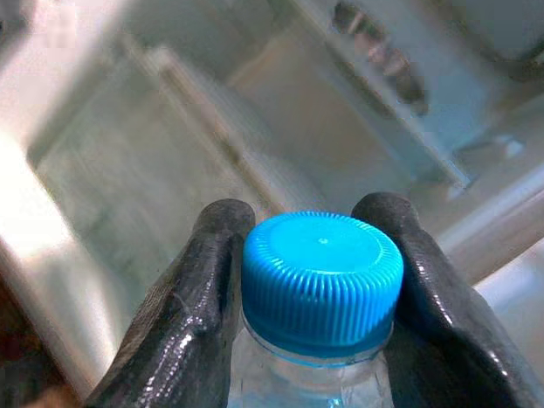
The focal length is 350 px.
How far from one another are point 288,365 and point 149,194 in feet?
1.278

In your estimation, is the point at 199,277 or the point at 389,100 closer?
the point at 199,277

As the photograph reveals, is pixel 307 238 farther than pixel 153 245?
No

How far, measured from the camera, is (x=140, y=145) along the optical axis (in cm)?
41.8

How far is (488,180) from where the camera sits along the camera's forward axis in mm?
325

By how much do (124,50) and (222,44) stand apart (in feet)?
0.595

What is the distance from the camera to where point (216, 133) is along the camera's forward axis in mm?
392

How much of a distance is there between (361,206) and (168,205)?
0.356 metres

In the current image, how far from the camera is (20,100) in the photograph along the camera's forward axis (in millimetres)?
394

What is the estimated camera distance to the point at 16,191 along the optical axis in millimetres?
426

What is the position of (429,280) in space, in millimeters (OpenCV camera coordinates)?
(28, 14, 64)

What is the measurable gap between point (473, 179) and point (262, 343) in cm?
34.6

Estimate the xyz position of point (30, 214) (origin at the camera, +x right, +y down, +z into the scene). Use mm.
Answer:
(-293, 13, 421)

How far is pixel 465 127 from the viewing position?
1.841 ft

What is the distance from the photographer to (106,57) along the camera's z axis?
416 mm

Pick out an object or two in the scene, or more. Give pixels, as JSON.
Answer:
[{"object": "blue-capped water bottle", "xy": [320, 272]}]

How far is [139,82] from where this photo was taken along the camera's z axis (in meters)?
0.409

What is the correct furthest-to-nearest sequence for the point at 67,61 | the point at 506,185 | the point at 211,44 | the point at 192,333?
the point at 211,44, the point at 67,61, the point at 506,185, the point at 192,333
